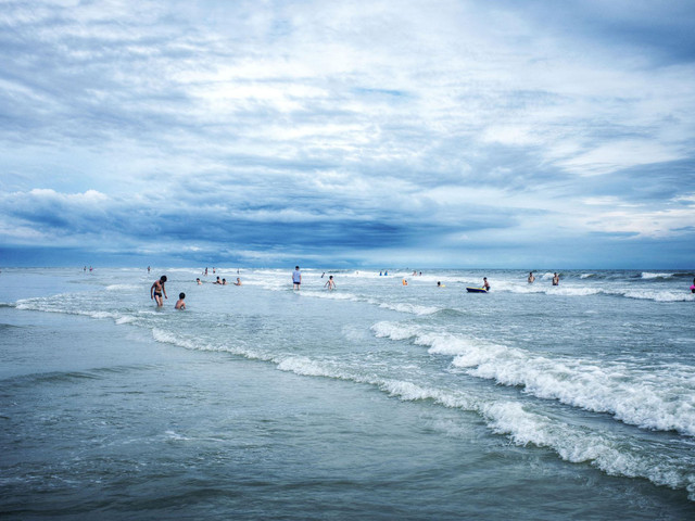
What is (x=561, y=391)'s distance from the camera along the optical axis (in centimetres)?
836

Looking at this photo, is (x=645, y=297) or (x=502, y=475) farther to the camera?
(x=645, y=297)

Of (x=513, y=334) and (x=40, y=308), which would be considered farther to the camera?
(x=40, y=308)

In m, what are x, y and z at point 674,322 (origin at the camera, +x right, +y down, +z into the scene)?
(13.72, 2.62, 18.98)

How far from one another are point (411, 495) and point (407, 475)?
446mm

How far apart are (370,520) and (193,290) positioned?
4265 cm

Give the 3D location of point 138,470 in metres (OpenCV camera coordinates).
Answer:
(-2.34, 2.35, 5.07)

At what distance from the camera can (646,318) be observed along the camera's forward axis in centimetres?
2064

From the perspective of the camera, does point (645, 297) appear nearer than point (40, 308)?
No

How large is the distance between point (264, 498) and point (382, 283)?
193 feet

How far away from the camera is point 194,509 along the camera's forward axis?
4254 millimetres

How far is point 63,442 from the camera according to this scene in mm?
5852

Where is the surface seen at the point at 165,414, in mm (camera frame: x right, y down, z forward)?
(-2854, 2411, 7109)

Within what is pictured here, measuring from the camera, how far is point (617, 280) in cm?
6581

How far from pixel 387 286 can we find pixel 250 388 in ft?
158

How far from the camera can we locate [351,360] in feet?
38.0

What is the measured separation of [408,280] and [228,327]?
202 feet

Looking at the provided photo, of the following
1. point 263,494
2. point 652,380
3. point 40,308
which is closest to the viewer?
point 263,494

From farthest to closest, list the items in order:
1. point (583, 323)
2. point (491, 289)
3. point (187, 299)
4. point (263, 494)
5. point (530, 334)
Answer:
point (491, 289) → point (187, 299) → point (583, 323) → point (530, 334) → point (263, 494)

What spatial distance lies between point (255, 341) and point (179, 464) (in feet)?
30.8

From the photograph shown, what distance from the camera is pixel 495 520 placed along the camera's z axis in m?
4.12

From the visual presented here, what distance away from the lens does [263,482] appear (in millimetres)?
4836

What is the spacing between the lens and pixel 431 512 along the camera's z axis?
423 cm
